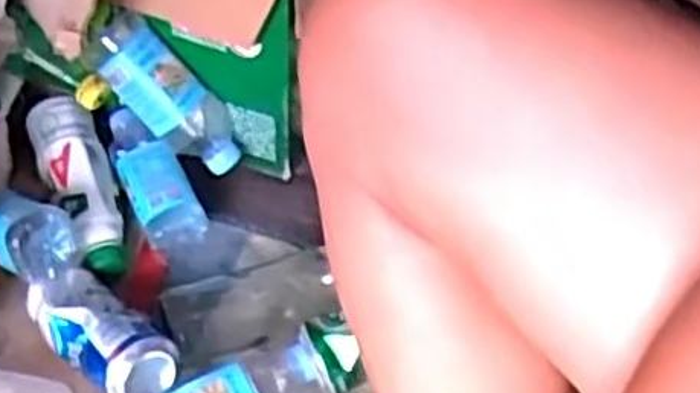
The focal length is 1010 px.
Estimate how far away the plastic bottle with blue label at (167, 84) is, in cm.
92.3
